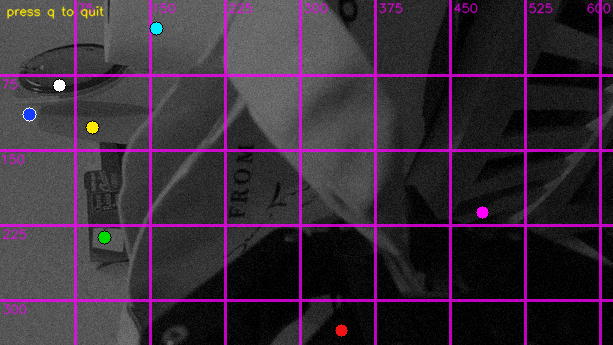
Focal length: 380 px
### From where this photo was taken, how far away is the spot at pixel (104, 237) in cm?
45.3

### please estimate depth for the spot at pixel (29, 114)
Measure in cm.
72.6

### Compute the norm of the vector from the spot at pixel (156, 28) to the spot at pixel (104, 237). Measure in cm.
25.8

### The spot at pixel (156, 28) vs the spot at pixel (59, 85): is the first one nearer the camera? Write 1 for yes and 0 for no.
1

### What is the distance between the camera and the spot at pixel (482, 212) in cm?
40.1

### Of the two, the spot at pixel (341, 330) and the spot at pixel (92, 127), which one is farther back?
spot at pixel (92, 127)

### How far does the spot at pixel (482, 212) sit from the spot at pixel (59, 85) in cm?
74.1

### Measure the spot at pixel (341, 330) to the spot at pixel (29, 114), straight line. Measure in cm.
84.8

